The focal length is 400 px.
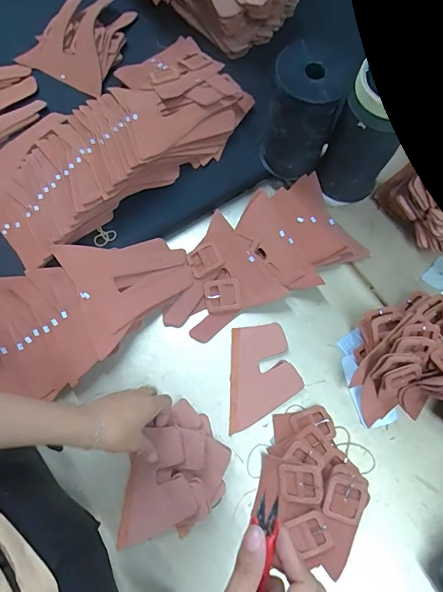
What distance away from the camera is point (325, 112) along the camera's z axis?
516mm

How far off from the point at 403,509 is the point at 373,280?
31.5cm

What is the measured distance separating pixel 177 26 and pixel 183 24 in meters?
0.013

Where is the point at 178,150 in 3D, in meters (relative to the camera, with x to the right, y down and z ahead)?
(-0.065, -0.220, 0.602)

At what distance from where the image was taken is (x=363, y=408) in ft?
1.773

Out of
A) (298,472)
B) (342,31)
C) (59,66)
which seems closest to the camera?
(298,472)

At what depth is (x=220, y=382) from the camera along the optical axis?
0.567m

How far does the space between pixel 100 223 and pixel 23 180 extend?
13.7cm

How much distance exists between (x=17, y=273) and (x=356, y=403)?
50.3 centimetres

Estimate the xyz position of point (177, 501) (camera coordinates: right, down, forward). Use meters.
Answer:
(-0.054, 0.253, 0.489)

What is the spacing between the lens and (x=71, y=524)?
1.248 ft

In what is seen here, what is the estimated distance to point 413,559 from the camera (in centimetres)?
49.6

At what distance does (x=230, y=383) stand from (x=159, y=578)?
0.823ft

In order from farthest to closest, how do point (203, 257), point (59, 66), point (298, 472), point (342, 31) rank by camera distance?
point (342, 31) → point (59, 66) → point (203, 257) → point (298, 472)

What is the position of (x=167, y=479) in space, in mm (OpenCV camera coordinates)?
(-68, 230, 497)

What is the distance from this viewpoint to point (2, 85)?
0.688 metres

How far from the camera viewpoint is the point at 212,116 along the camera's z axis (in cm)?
61.4

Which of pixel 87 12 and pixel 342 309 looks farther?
pixel 87 12

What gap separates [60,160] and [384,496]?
0.644m

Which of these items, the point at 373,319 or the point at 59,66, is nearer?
the point at 373,319

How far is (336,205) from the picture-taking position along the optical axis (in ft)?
2.115

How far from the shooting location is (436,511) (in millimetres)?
506

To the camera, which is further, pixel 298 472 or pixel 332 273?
pixel 332 273
